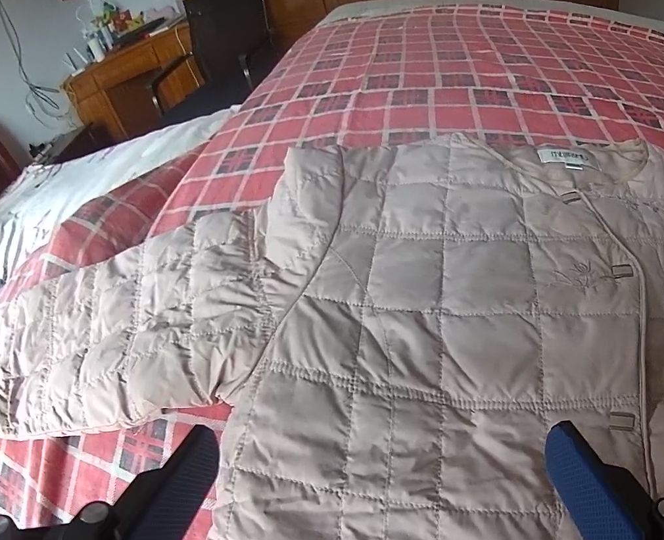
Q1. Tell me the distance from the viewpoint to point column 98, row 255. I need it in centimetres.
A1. Depth: 35.6 centimetres.

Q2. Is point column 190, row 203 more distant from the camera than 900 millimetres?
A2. no

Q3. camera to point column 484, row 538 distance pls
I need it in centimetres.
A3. 13.8 centimetres or so.

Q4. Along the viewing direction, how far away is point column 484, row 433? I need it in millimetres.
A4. Its depth is about 174 millimetres.

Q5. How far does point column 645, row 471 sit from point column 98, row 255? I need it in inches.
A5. About 18.4 inches, straight-line.

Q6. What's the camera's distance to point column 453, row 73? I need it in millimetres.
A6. Close to 477 millimetres.

